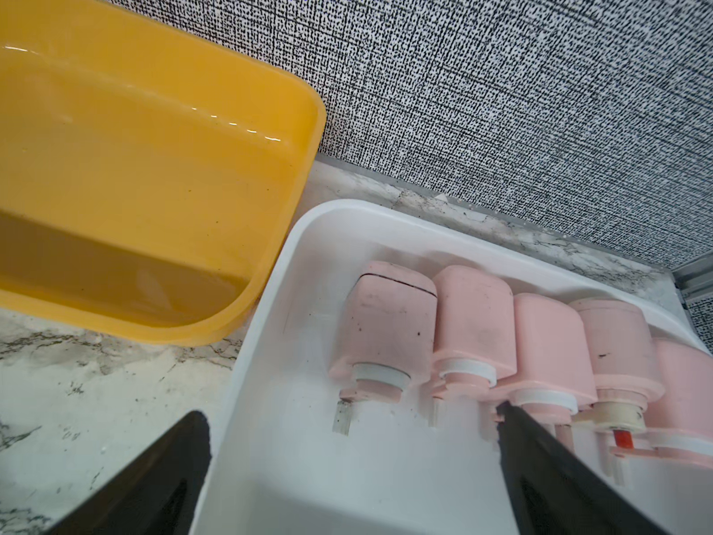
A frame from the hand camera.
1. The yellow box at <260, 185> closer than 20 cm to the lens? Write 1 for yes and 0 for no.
0
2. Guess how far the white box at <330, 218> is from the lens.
22.6 cm
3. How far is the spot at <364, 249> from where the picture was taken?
25.4 cm
